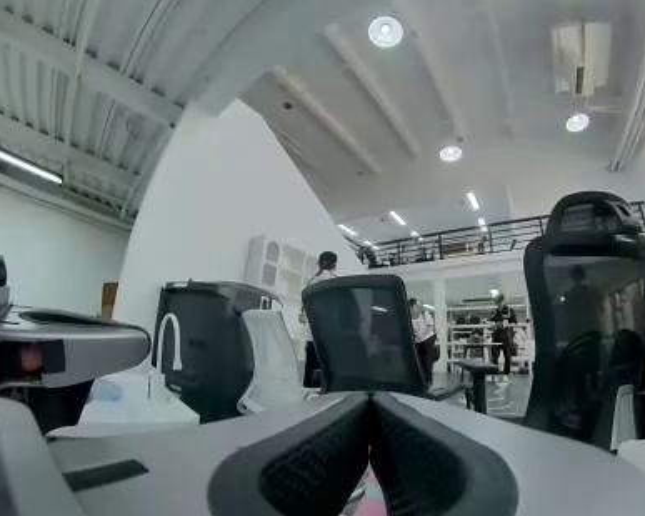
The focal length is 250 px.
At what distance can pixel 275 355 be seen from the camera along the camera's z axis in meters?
1.084

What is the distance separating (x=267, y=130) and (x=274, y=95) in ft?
7.798

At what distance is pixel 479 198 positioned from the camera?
4.984 m

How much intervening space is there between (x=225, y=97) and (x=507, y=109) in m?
5.056

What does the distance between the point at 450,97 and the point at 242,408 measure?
574.5cm

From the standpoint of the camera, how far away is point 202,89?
5.621 feet

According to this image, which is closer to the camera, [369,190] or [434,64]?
[434,64]

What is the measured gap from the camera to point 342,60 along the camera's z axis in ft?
14.233

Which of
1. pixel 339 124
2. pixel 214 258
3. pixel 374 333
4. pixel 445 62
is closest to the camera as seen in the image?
pixel 374 333

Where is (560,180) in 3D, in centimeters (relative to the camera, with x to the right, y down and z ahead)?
(471.9, -168.1, 363.4)

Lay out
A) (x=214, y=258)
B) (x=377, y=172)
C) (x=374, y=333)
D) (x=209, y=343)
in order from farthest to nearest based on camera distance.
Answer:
(x=377, y=172) → (x=214, y=258) → (x=209, y=343) → (x=374, y=333)

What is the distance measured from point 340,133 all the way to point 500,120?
11.992 ft

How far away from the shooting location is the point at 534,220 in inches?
155.41

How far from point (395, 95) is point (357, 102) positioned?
0.880 m

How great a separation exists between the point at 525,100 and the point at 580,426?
562.9 cm

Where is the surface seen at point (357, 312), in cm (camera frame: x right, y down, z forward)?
(10.4, 16.4, 74.6)

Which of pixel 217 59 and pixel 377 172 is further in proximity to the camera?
pixel 377 172

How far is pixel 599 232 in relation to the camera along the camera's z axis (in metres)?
0.366

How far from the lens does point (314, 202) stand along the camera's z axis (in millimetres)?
4126

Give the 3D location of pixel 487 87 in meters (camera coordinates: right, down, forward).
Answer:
(2.970, -3.334, 3.645)

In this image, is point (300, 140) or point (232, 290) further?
point (300, 140)

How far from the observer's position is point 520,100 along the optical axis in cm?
347.5

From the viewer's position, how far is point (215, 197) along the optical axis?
2.700 m
